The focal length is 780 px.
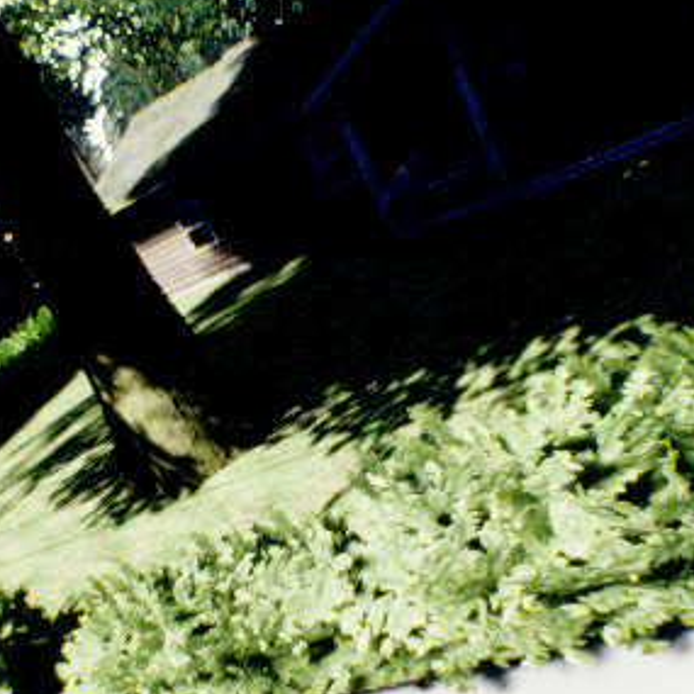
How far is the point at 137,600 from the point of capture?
22.3 ft

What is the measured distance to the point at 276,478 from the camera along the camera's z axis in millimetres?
9998

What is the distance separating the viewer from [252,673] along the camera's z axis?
6008 mm

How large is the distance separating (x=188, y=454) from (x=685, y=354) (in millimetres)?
7142

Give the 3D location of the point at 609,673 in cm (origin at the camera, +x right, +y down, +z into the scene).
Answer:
(164, 209, 498)

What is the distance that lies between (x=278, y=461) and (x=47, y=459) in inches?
310

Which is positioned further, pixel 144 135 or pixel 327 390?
pixel 144 135

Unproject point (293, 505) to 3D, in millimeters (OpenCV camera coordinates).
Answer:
(-671, 1909, 9119)

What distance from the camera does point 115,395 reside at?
1070cm

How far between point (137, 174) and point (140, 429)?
15.8 meters

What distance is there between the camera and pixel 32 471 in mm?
15669

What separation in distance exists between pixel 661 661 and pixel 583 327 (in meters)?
5.62

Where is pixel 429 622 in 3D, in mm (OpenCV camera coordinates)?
(586, 2035, 5641)

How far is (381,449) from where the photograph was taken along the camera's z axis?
944 centimetres

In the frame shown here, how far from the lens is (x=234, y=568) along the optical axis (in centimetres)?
660

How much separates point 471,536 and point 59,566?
7.39m

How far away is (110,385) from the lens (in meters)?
10.7

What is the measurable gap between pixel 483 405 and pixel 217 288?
16.3m

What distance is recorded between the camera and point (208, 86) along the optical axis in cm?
2665
